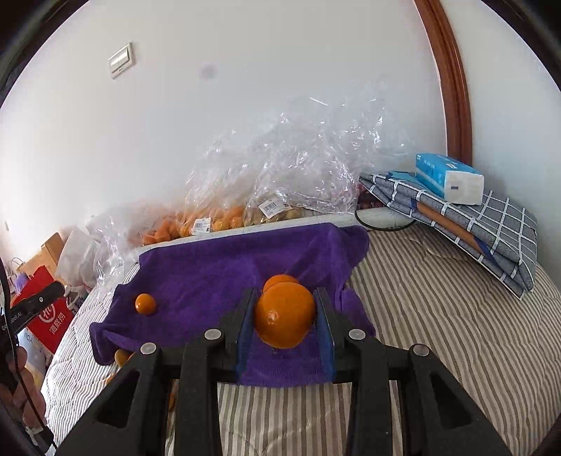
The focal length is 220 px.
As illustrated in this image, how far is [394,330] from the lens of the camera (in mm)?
181

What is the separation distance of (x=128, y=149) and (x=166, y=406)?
61.1 cm

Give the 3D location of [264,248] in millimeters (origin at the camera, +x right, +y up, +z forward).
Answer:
(-31, -14, 326)

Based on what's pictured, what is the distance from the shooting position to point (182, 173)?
1.516ft

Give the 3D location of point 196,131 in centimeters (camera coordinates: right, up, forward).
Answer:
(-20.0, 24.3, 42.0)

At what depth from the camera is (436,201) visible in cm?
23.2

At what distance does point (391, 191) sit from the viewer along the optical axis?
29.8 centimetres

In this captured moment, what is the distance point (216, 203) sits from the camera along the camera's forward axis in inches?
17.65

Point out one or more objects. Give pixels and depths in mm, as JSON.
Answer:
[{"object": "tissue pack", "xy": [452, 182], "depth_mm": 257}, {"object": "small orange", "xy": [146, 303], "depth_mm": 255}]

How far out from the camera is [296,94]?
0.383 m

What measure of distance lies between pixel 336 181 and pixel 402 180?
0.348ft

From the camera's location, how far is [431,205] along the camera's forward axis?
0.779ft

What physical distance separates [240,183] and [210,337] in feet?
1.320

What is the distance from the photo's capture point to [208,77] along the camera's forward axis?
1.168 ft

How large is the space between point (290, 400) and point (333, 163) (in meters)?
0.314

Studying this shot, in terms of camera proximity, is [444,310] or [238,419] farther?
[444,310]

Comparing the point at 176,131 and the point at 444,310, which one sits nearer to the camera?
the point at 444,310

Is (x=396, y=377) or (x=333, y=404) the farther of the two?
(x=333, y=404)
